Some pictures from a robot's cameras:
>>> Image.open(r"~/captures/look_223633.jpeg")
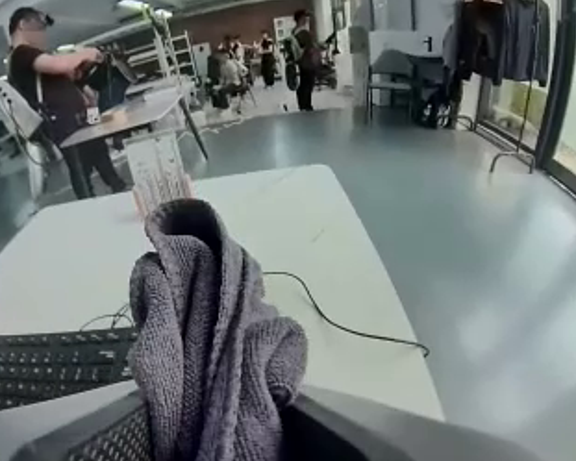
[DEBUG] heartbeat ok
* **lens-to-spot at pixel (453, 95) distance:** 279 centimetres.
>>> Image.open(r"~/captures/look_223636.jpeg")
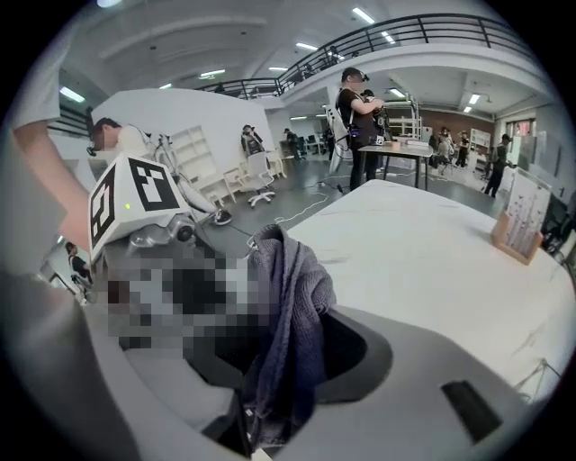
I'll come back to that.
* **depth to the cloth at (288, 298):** 8 centimetres.
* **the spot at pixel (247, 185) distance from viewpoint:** 215 centimetres.
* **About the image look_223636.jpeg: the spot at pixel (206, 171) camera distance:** 237 centimetres.
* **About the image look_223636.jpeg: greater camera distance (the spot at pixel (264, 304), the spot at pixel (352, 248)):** The spot at pixel (352, 248).
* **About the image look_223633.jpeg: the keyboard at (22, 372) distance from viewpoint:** 18 centimetres.
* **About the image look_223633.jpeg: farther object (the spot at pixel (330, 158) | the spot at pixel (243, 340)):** The spot at pixel (330, 158).
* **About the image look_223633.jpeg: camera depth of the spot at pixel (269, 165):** 246 centimetres.
